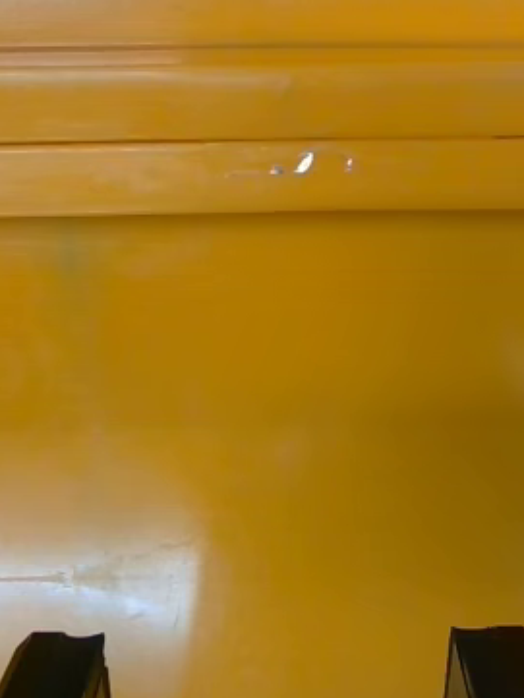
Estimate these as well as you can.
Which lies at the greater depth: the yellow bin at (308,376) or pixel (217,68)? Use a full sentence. Given the yellow bin at (308,376) and pixel (217,68), the farther one from the lens is the yellow bin at (308,376).
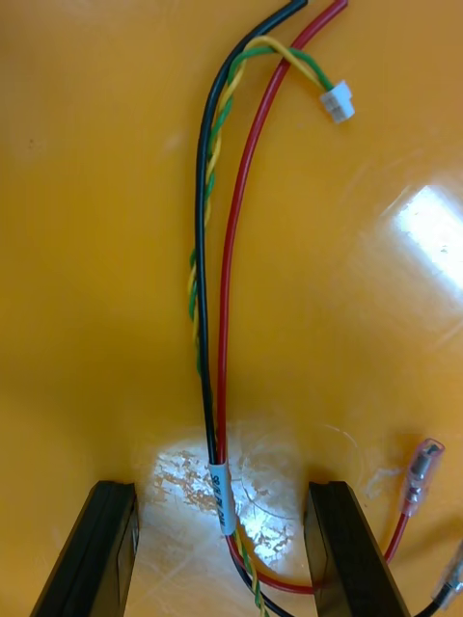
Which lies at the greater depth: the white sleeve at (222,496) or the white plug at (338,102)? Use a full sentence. Given the white sleeve at (222,496) and the white plug at (338,102), the farther one from the lens is the white sleeve.
